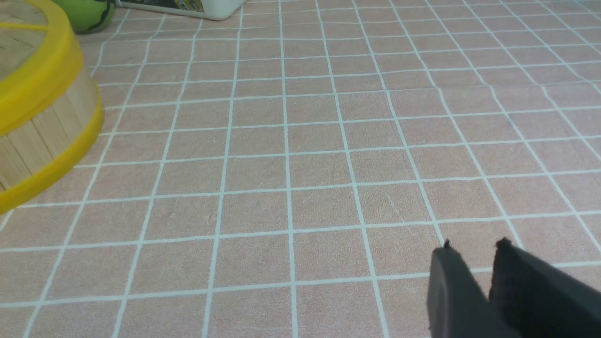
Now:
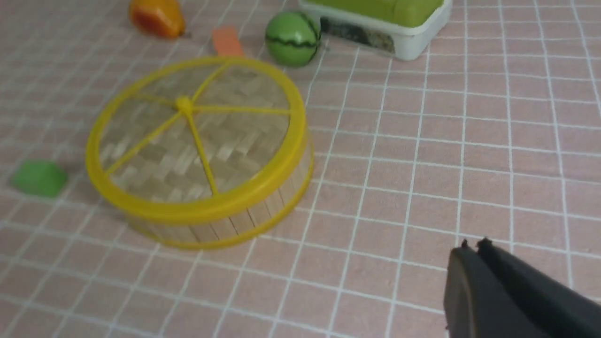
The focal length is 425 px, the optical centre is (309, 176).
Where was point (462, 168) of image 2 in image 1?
[284, 96]
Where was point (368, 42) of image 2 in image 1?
[170, 6]
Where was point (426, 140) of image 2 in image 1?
[243, 80]
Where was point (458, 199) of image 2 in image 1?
[284, 124]
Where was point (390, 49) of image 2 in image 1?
[198, 7]
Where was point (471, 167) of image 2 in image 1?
[294, 95]
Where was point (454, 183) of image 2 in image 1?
[277, 112]
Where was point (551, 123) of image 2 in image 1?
[368, 53]
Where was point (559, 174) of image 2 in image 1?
[382, 88]
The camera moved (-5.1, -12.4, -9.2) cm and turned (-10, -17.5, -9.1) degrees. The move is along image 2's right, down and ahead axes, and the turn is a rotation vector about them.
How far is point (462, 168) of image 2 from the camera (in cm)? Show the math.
Same point in image 1: (284, 96)
Lens distortion: small
With the camera's turn undone = (284, 96) rotated by (10, 17.5, 9.1) degrees = (439, 19)
Disparity in y = 19 - 168 = -149 px
Pixels from centre = 19 - 176 = -157 px
Depth = (focal length × move down - pixels from centre × move ahead) / disparity = (425 × (-12.4) - (-157) × (-9.2)) / (-149) = (-5270 - 1444.4) / (-149) = -6714.4 / (-149) = 45.1 cm
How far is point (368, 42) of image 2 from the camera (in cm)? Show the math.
Same point in image 1: (170, 6)
Lens distortion: small
With the camera's turn undone = (170, 6) rotated by (10, 17.5, 9.1) degrees = (334, -89)
Disparity in y = -89 - 42 = -131 px
Pixels from centre = -89 - 176 = -265 px
Depth = (focal length × move down - pixels from centre × move ahead) / disparity = (425 × (-12.4) - (-265) × (-9.2)) / (-131) = (-5270 - 2438) / (-131) = -7708 / (-131) = 58.8 cm
